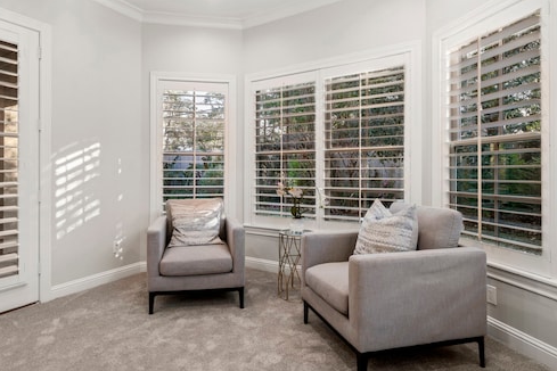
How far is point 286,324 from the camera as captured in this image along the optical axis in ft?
8.71

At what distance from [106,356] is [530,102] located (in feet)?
9.79

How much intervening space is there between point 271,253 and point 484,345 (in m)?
2.11

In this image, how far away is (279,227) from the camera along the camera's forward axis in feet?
12.9

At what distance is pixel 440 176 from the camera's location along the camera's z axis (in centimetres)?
292

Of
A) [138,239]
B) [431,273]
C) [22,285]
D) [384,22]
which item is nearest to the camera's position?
[431,273]

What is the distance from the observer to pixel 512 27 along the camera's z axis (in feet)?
7.71

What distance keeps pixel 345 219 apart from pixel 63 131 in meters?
2.72

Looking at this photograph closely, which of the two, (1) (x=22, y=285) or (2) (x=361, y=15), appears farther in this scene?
(2) (x=361, y=15)

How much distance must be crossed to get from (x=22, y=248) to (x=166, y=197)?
1.47m

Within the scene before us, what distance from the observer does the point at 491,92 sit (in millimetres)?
2476

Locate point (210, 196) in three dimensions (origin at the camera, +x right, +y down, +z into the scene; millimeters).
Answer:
(-786, 120, 3976)

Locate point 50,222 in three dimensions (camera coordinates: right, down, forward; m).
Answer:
(-1.98, 0.32, 2.92)

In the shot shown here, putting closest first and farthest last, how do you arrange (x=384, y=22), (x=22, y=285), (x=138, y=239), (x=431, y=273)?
(x=431, y=273)
(x=22, y=285)
(x=384, y=22)
(x=138, y=239)

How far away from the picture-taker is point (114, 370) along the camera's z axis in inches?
78.1

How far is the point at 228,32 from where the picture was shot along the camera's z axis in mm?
3978

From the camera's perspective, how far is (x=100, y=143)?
334 cm

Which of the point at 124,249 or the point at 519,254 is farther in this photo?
the point at 124,249

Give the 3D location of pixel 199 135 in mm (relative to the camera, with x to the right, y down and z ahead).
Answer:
(-900, -564, 3929)

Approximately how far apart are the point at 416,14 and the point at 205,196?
2705 mm

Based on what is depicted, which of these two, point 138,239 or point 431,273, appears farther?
point 138,239

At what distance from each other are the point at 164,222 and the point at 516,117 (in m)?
2.73

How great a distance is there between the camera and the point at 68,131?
3.03 m
